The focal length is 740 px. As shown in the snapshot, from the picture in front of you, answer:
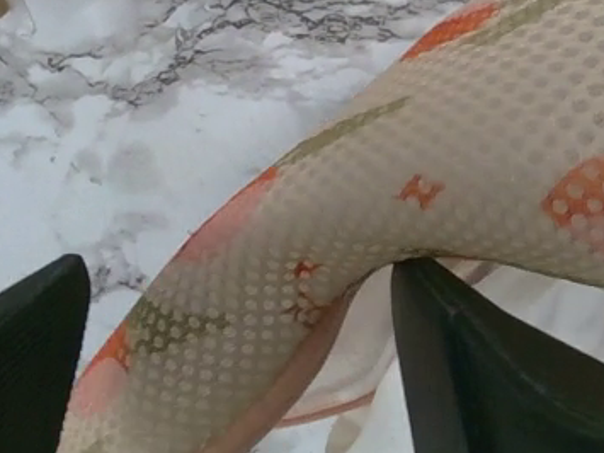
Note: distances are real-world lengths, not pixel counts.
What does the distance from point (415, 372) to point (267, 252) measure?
33 millimetres

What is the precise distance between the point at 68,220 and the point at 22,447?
24.1 centimetres

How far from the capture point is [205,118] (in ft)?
0.93

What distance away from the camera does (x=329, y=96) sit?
10.13 inches

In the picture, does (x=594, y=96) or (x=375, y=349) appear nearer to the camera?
(x=594, y=96)

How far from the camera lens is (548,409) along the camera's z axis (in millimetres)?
74

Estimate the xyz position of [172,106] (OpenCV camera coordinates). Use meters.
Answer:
(-0.052, -0.048, 0.290)

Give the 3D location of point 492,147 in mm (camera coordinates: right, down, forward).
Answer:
(30, -12, 115)

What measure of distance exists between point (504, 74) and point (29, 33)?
25.4cm

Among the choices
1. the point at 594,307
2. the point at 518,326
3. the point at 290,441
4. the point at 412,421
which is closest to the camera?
the point at 518,326

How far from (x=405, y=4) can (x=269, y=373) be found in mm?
142

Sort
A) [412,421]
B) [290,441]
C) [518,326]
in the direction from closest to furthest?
[518,326] < [412,421] < [290,441]

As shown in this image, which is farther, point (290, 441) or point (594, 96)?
point (290, 441)

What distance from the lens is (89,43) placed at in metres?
0.30

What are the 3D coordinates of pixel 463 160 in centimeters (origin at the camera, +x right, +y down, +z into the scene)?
(2.5, -1.1, 11.7)

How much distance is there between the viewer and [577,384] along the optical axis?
3.26 inches

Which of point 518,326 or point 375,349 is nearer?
point 518,326

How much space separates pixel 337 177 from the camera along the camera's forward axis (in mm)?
127

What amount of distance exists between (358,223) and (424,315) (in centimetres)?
1.9

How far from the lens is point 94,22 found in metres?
0.29

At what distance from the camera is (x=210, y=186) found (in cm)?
29.3

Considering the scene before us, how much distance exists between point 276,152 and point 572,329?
0.389ft

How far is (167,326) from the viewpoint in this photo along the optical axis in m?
0.14
